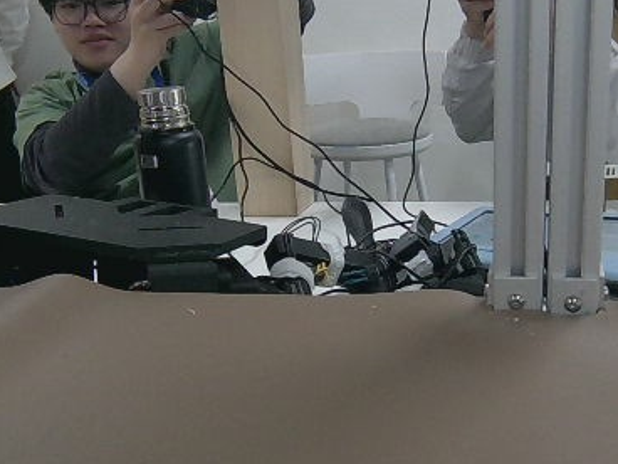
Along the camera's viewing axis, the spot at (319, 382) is forty-one centimetres out.
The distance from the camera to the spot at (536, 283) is forty-six centimetres.
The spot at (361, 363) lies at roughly forty-three centimetres from the camera.
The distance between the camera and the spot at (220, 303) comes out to fifty-four centimetres.
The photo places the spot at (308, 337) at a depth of forty-seven centimetres.
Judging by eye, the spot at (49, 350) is forty-eight centimetres from the camera.
